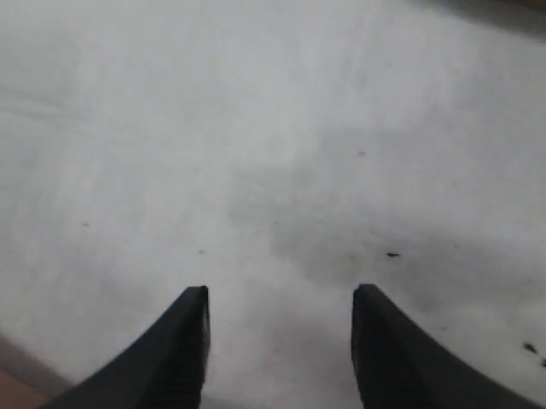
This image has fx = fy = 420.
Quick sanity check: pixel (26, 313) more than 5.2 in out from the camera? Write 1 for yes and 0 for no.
1

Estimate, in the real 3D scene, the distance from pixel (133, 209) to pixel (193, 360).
4.0 in.

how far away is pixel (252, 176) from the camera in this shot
6.7 in.

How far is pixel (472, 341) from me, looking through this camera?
6.4 in.

